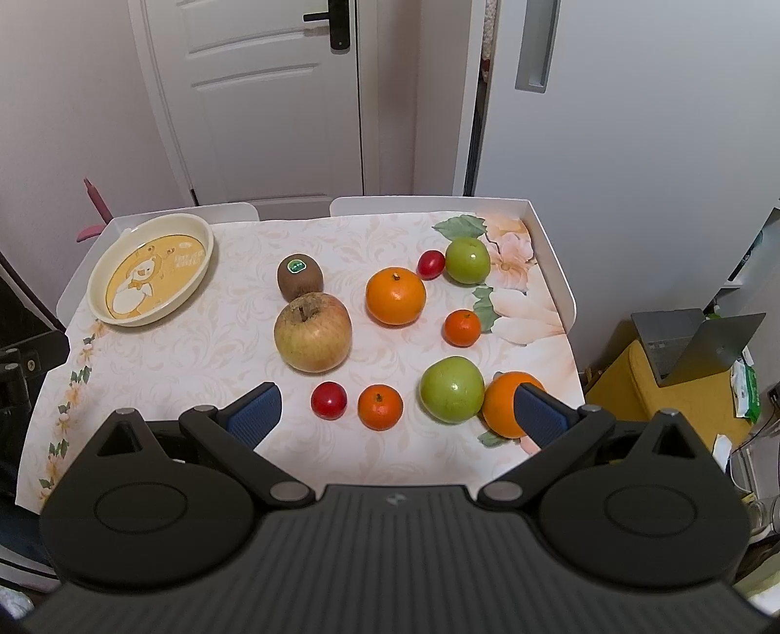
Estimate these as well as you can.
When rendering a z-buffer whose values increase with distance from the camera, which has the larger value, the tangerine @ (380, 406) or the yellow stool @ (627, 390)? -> The yellow stool.
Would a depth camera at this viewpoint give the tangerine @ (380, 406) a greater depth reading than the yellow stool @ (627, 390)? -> No.
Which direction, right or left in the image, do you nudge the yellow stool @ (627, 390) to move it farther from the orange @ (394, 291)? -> Right.
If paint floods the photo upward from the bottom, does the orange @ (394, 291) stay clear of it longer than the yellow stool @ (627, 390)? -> Yes.
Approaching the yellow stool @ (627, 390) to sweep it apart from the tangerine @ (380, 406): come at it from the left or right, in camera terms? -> Left.
